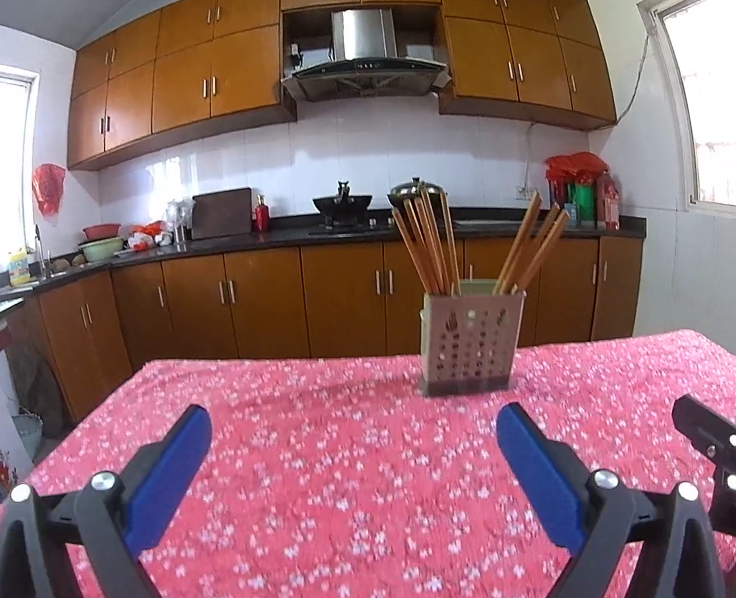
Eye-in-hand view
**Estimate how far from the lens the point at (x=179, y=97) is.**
approximately 5.0 feet

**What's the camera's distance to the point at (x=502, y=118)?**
approximately 6.3 feet

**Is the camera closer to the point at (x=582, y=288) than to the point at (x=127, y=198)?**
yes

